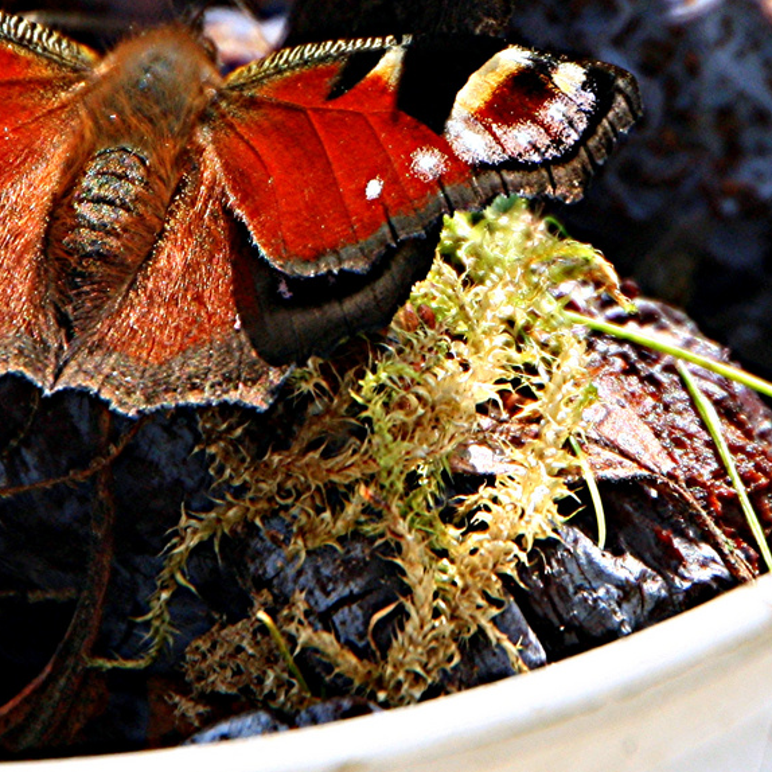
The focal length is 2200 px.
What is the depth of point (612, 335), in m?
0.136
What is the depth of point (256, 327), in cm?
12.1
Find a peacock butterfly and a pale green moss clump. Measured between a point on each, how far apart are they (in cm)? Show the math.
Peacock butterfly: at (132, 139), depth ≈ 13.0 cm
Pale green moss clump: at (404, 464), depth ≈ 12.4 cm
Difference in the image plane ≈ 2.4 cm
Depth difference = 13.0 − 12.4 = 0.6 cm
Straight-line distance = √(difference in the image plane² + depth difference²) = √(2.4² + 0.6²) = 2.5 cm
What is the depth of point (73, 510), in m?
0.126
